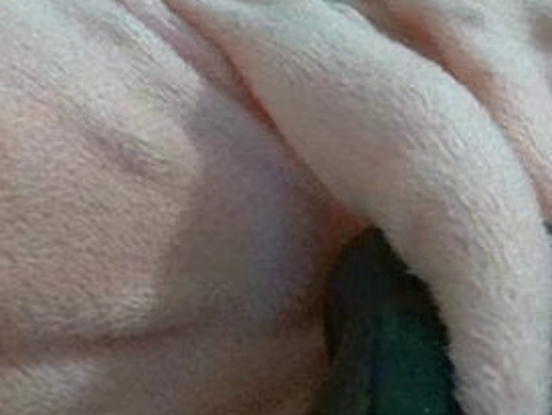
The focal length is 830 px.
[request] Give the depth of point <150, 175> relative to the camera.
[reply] approximately 9.4 centimetres
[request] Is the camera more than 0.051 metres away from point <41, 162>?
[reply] yes
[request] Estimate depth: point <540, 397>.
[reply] approximately 6.1 centimetres
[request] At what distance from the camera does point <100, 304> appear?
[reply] approximately 9.1 centimetres
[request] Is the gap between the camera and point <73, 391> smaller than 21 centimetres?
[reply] yes
